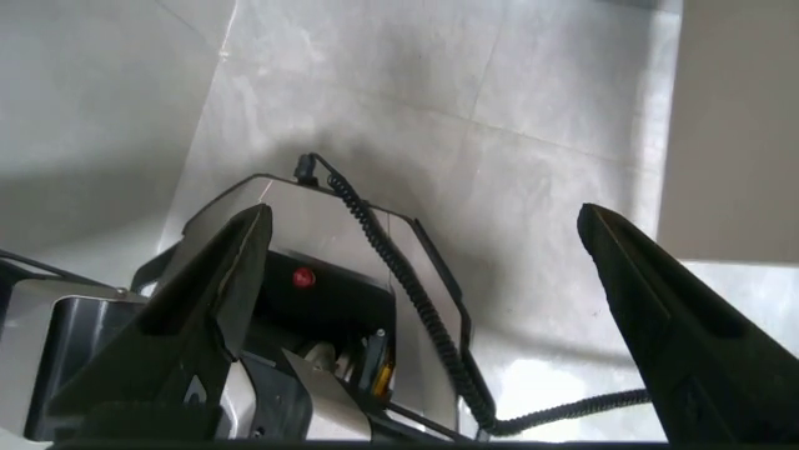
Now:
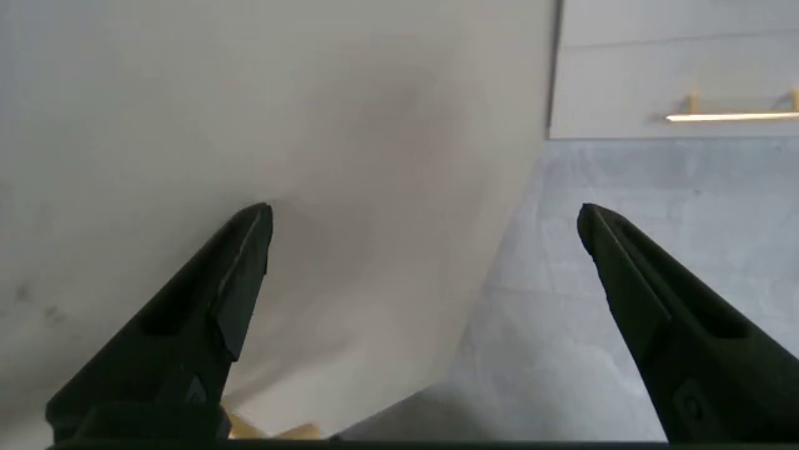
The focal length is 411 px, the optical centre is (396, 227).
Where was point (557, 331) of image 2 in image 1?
[622, 197]
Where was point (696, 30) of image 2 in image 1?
out of view
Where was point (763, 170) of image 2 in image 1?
out of view
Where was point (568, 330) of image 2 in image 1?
[633, 197]
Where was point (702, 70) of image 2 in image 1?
out of view
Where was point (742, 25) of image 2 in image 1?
out of view
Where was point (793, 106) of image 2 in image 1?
out of view
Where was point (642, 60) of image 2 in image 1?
out of view
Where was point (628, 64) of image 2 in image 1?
out of view
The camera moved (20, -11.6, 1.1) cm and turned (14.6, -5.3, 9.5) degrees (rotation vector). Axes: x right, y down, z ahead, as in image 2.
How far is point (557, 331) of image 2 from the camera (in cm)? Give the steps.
Match in image 1: (622, 197)
Lens distortion: small
Corrected for the turn = (622, 197) rotated by (-14.6, 5.3, -9.5) degrees = (675, 261)
Parallax in x = 675 - 557 = 118 px
Pixels from centre = 675 - 396 = 279 px
Depth = (focal length * move right - pixels from centre * move ahead) / parallax = (411 * 20 - 279 * 1.1) / 118 = (8220 - 306.9) / 118 = 7913.1 / 118 = 67.1 cm
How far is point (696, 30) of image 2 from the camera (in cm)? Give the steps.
Match in image 1: out of view, so can't triangulate
Depth by eye ~ 34.5 cm
